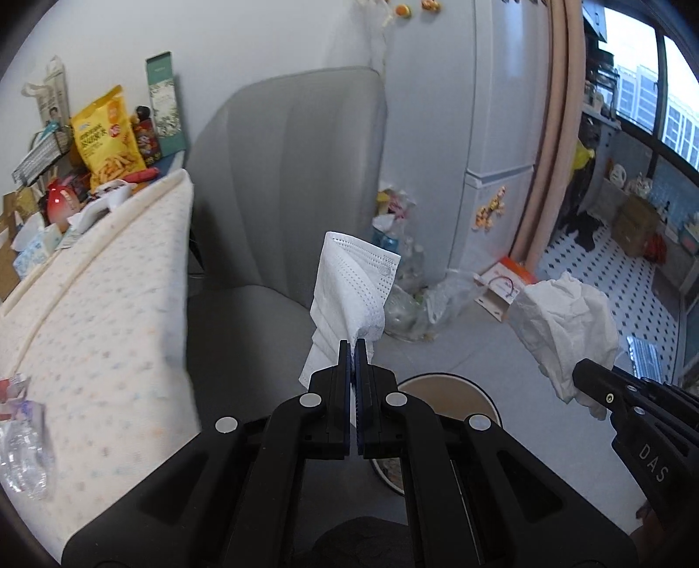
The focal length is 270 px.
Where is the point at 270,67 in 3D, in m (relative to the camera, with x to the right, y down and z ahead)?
(-0.272, -0.735, 0.687)

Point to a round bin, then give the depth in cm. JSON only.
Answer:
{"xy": [450, 395], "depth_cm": 48.4}

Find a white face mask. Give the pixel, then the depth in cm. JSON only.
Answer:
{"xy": [351, 279], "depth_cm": 14.0}

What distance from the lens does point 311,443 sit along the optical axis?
2.50 inches

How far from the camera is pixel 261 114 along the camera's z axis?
42.9 cm

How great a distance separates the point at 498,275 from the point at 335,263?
1.12 meters

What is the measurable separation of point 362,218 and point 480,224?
0.68 meters

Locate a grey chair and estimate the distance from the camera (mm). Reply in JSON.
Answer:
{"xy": [284, 183], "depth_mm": 455}

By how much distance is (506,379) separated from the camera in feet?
2.73

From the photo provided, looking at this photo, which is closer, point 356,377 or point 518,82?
point 356,377

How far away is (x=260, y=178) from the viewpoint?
0.48m

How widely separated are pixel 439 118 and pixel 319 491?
45.70 inches

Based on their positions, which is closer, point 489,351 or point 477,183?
point 477,183

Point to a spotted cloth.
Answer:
(96,306)

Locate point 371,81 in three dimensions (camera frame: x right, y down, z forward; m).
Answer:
(0.030, -0.270, 0.292)

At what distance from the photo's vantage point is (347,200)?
0.30 metres

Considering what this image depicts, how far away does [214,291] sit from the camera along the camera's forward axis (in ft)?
2.02

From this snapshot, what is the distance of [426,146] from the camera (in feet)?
2.68

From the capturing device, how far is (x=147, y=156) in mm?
573

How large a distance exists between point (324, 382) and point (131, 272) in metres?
0.28

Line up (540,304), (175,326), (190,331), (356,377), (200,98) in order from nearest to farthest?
(356,377)
(540,304)
(175,326)
(190,331)
(200,98)
